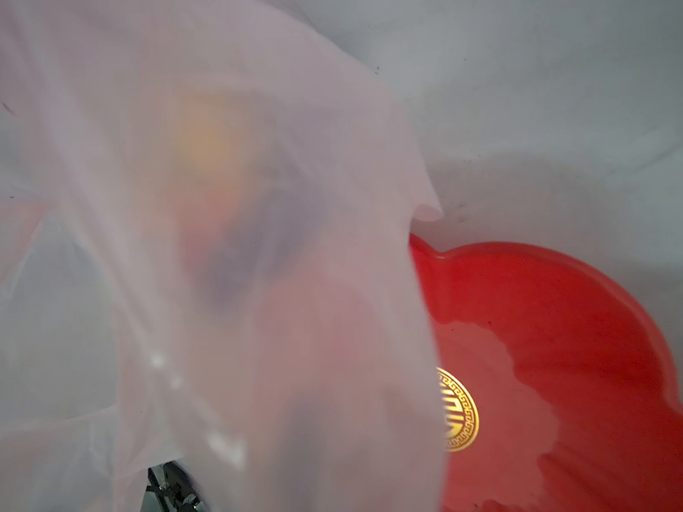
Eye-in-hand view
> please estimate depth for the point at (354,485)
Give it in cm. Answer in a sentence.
Looking through the camera, the point at (354,485) is about 18.0 centimeters away.
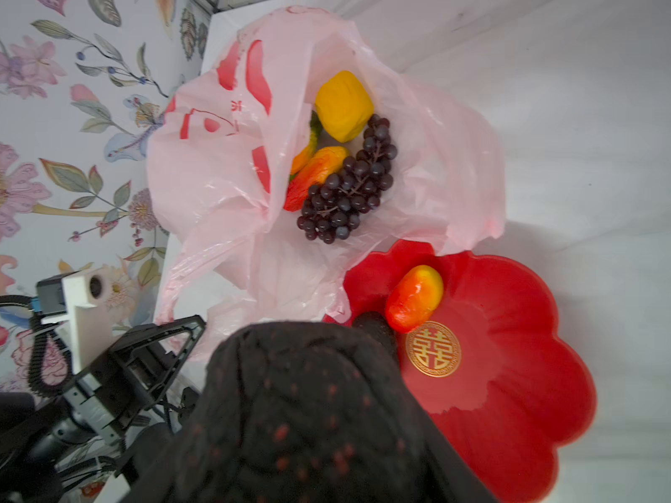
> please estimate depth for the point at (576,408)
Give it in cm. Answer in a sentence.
Looking through the camera, the point at (576,408) is about 26.1 centimeters away.
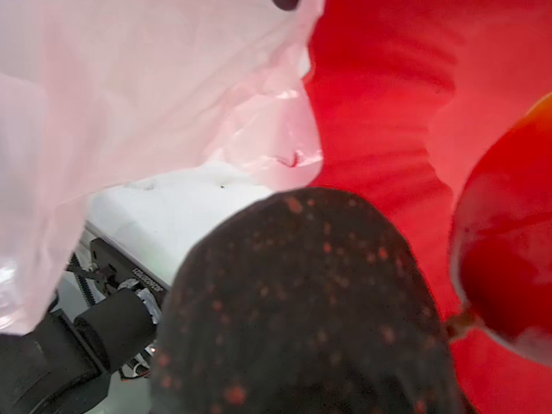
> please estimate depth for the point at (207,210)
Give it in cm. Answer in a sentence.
Looking through the camera, the point at (207,210) is about 33.3 centimeters away.
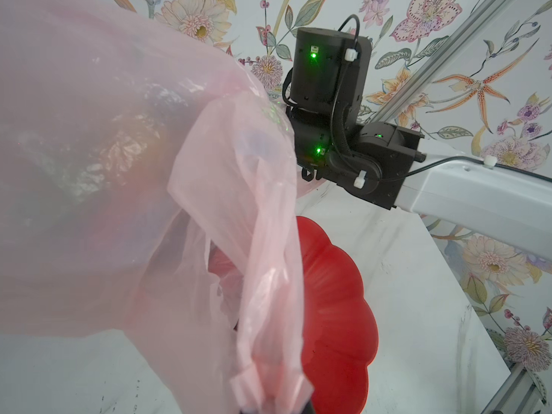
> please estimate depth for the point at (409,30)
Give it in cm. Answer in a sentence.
Looking through the camera, the point at (409,30) is about 65.5 centimeters away.
